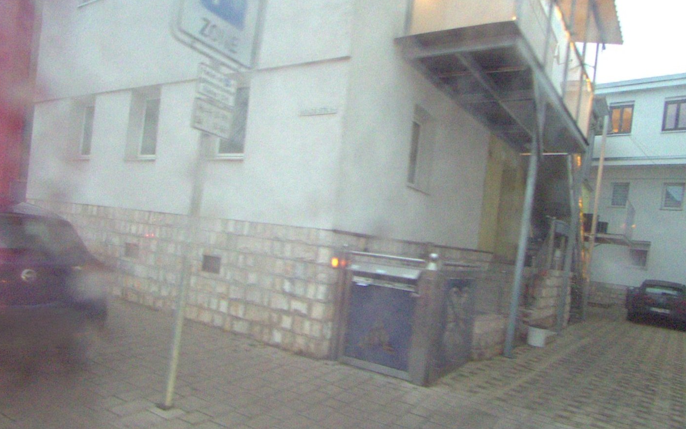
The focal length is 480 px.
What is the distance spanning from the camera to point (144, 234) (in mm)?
7593

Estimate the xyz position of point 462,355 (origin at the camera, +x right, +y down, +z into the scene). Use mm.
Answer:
(1673, 1902, 6720)

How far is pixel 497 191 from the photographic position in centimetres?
1061

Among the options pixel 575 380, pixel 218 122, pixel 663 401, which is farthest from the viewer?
pixel 575 380

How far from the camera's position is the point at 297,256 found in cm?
587

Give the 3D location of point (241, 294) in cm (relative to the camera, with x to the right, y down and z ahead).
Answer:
(-136, 102, 633)

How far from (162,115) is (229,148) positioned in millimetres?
4399

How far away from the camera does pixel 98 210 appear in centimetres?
843

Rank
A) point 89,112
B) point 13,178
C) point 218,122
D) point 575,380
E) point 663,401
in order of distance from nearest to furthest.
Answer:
point 218,122 → point 663,401 → point 575,380 → point 89,112 → point 13,178

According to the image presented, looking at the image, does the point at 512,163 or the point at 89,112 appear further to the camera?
the point at 512,163

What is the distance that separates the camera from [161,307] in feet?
23.5

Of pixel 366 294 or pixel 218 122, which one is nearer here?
pixel 218 122

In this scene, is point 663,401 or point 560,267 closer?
point 663,401

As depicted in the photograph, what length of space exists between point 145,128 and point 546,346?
7.94 metres

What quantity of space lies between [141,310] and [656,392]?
7.30 metres

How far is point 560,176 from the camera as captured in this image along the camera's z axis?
1154 centimetres

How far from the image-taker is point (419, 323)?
202 inches

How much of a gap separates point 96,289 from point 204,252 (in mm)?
2582

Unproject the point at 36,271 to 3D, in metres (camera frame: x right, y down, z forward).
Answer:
(-2.48, 0.44, 3.81)

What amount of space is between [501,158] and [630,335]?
6075mm

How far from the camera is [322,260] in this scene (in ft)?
18.6

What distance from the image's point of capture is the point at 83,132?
30.8ft

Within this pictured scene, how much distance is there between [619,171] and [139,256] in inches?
865
